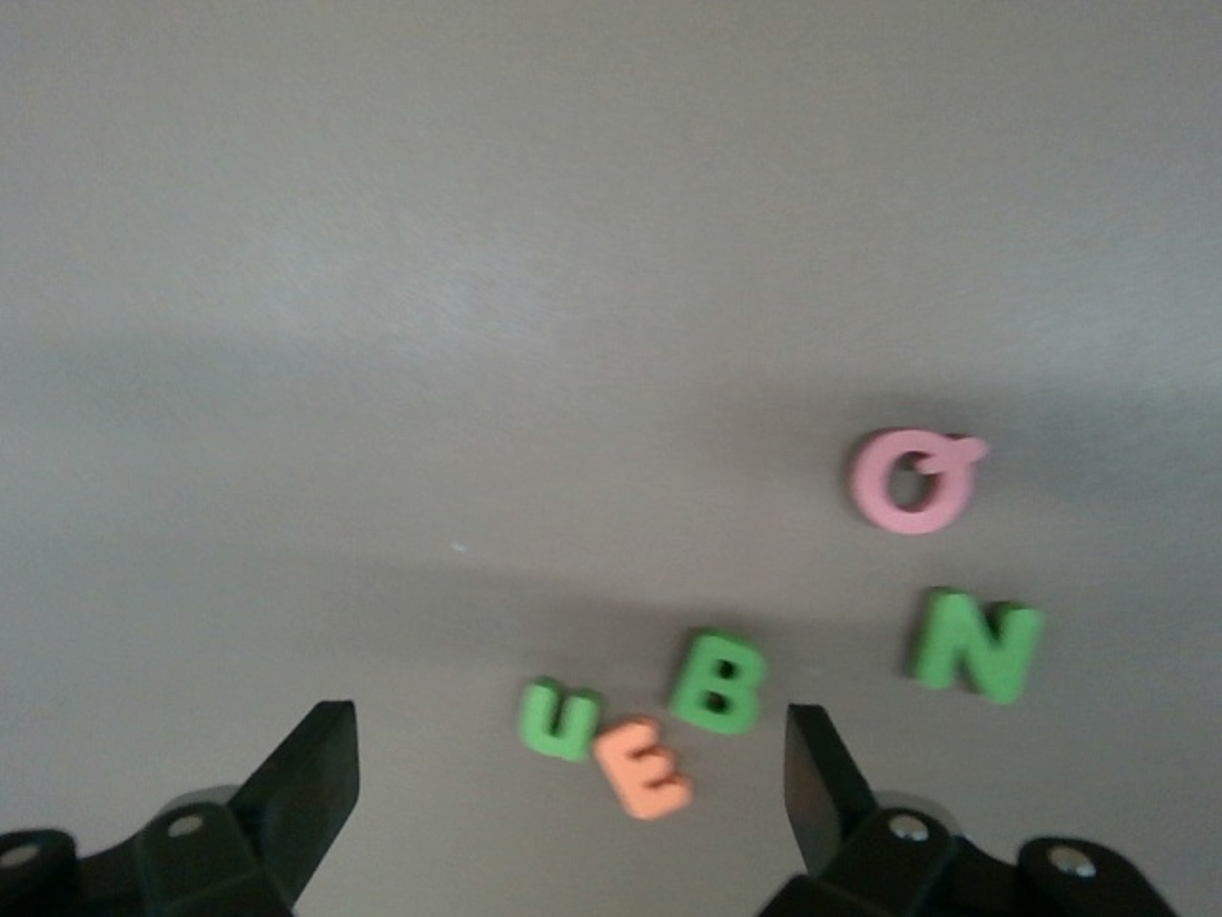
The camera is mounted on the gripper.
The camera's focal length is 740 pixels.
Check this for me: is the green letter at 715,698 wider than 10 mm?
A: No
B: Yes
B
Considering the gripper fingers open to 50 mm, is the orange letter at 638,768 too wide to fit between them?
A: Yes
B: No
B
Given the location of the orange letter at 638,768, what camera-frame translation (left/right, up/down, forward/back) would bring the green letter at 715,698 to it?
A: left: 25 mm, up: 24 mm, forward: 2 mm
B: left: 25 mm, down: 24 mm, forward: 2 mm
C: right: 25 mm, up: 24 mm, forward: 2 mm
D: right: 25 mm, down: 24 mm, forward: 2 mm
B
